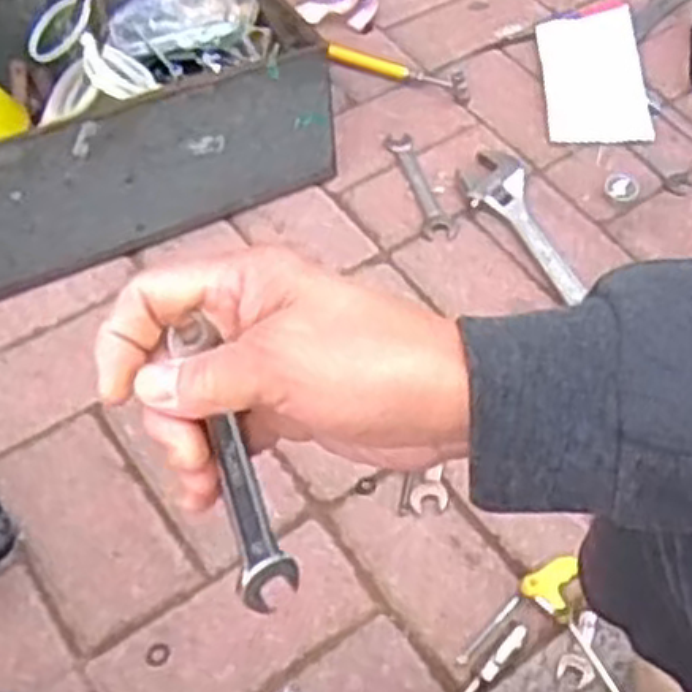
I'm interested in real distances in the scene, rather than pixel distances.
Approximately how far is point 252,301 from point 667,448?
14.4 centimetres

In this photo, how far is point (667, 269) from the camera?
1.224ft

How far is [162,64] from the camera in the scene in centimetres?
112.5

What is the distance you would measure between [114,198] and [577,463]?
71.4cm

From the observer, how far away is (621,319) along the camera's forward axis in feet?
1.155

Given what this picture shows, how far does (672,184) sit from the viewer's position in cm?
108.3

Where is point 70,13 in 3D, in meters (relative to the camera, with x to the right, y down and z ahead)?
(-0.266, -0.328, 1.080)

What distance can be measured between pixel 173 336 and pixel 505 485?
123 millimetres

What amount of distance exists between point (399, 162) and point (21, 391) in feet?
1.393

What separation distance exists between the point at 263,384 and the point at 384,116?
85.9cm

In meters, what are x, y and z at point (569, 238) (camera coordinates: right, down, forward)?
(0.223, -0.107, 1.047)

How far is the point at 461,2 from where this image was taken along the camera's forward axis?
1269mm

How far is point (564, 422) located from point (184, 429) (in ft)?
0.413

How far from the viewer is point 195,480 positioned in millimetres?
378

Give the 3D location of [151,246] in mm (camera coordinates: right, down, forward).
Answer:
(-180, -97, 1053)

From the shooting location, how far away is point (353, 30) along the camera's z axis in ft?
4.065

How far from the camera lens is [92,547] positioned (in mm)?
886

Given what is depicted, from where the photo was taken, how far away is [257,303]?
36.1 cm
